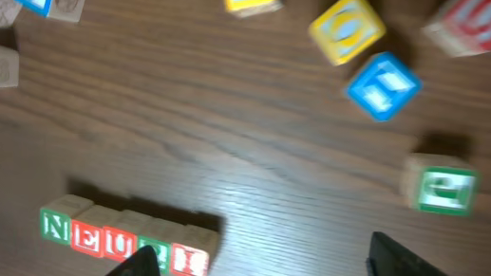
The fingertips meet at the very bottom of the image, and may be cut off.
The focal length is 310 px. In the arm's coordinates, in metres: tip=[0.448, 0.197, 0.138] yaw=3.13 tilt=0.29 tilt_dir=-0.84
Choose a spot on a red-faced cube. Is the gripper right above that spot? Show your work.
Red-faced cube: at (489, 9)
Going straight down, the gripper lands at: (292, 156)
Offset right in the image ≈ 0.104 m
Offset up in the image ≈ 0.093 m
Image right, in the arm's axes = (cos(yaw), sin(yaw)) = (cos(3.13), sin(3.13)) = (-1.000, 0.012)
Image up, in the arm's axes = (-sin(yaw), cos(yaw)) = (-0.012, -1.000)
Move = offset right × image right + offset up × image up = 0.104 × (-1.000, 0.012) + 0.093 × (-0.012, -1.000) = (-0.105, -0.092) m
Target = tip + move = (0.448, 0.197) + (-0.105, -0.092) = (0.343, 0.105) m
Length of the move = √((-0.105)² + (-0.092)²) = 0.140 m
Lined up (within 0.02 m)? 0.140 ≥ 0.02, so no
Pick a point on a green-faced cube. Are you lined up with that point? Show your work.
Green-faced cube: at (59, 212)
Going straight down, the gripper lands at: (292, 156)
Offset right in the image ≈ -0.191 m
Offset up in the image ≈ -0.051 m
Image right, in the arm's axes = (cos(yaw), sin(yaw)) = (cos(3.13), sin(3.13)) = (-1.000, 0.012)
Image up, in the arm's axes = (-sin(yaw), cos(yaw)) = (-0.012, -1.000)
Move = offset right × image right + offset up × image up = -0.191 × (-1.000, 0.012) + (-0.051) × (-0.012, -1.000) = (0.192, 0.049) m
Target = tip + move = (0.448, 0.197) + (0.192, 0.049) = (0.640, 0.246) m
Length of the move = √(0.192² + 0.049²) = 0.198 m
Lined up (within 0.02 m)? 0.198 ≥ 0.02, so no
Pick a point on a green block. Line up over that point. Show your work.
Green block: at (447, 182)
Going straight down, the gripper lands at: (292, 156)
Offset right in the image ≈ 0.098 m
Offset up in the image ≈ -0.005 m
Image right, in the arm's axes = (cos(yaw), sin(yaw)) = (cos(3.13), sin(3.13)) = (-1.000, 0.012)
Image up, in the arm's axes = (-sin(yaw), cos(yaw)) = (-0.012, -1.000)
Move = offset right × image right + offset up × image up = 0.098 × (-1.000, 0.012) + (-0.005) × (-0.012, -1.000) = (-0.098, 0.006) m
Target = tip + move = (0.448, 0.197) + (-0.098, 0.006) = (0.350, 0.203) m
Length of the move = √((-0.098)² + 0.006²) = 0.098 m
Lined up before moving (within 0.02 m)? 0.098 ≥ 0.02, so no
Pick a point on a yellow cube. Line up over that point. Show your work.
Yellow cube: at (348, 27)
Going straight down, the gripper lands at: (292, 156)
Offset right in the image ≈ 0.033 m
Offset up in the image ≈ 0.086 m
Image right, in the arm's axes = (cos(yaw), sin(yaw)) = (cos(3.13), sin(3.13)) = (-1.000, 0.012)
Image up, in the arm's axes = (-sin(yaw), cos(yaw)) = (-0.012, -1.000)
Move = offset right × image right + offset up × image up = 0.033 × (-1.000, 0.012) + 0.086 × (-0.012, -1.000) = (-0.034, -0.086) m
Target = tip + move = (0.448, 0.197) + (-0.034, -0.086) = (0.414, 0.111) m
Length of the move = √((-0.034)² + (-0.086)²) = 0.092 m
Lined up before moving (within 0.02 m)? 0.092 ≥ 0.02, so no
